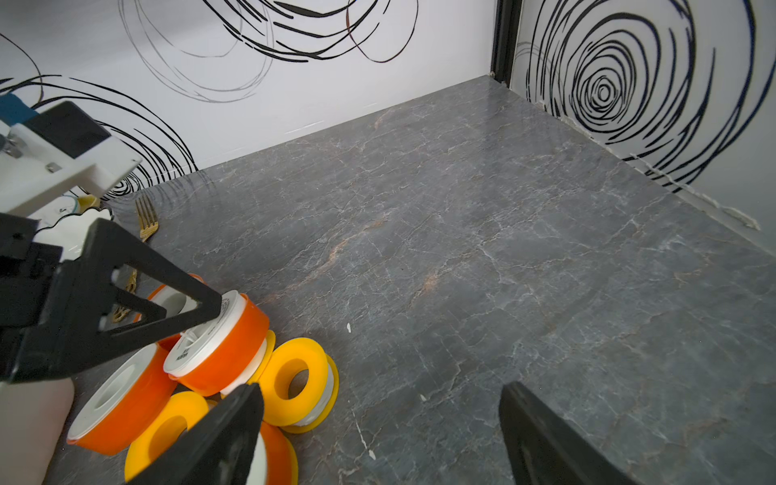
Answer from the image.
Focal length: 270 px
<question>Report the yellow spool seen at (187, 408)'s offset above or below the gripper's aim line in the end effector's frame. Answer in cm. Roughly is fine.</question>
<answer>Go 11cm down.</answer>
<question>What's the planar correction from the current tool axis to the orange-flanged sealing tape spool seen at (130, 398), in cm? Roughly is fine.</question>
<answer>Go 18cm left and 9cm down.</answer>
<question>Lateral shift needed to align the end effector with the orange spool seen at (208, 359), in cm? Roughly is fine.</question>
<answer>Looks like 12cm left.</answer>
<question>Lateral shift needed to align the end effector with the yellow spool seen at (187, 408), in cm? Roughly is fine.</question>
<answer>Looks like 15cm left.</answer>
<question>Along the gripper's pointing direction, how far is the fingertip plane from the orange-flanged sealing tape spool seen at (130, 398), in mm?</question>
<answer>61mm in the pointing direction.</answer>
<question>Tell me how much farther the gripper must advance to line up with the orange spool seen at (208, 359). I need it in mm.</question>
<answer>72mm in the pointing direction.</answer>
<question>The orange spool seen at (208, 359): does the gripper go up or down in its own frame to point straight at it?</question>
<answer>Move down.</answer>
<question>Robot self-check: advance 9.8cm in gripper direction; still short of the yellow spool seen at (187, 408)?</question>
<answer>no</answer>
